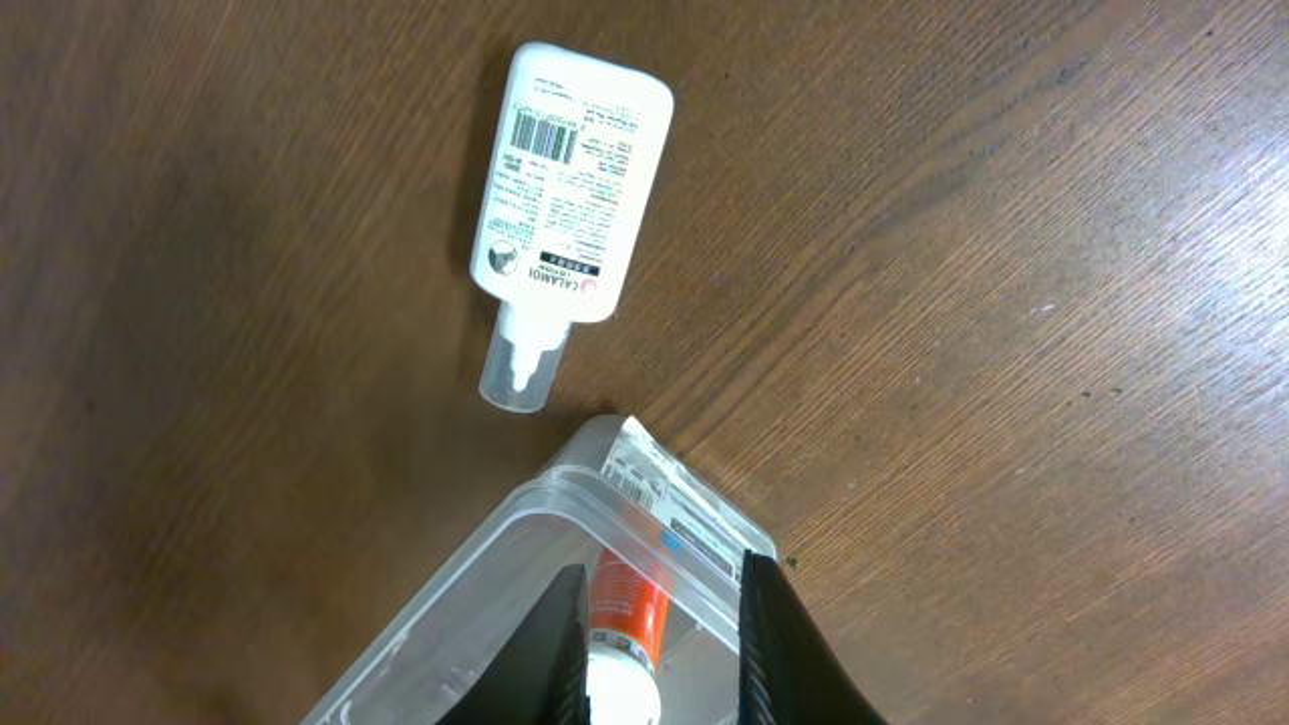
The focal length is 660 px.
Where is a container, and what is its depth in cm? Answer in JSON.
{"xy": [585, 121], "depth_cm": 23.5}
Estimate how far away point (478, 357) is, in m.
0.307
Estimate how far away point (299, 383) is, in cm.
32.9
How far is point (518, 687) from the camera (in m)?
0.061
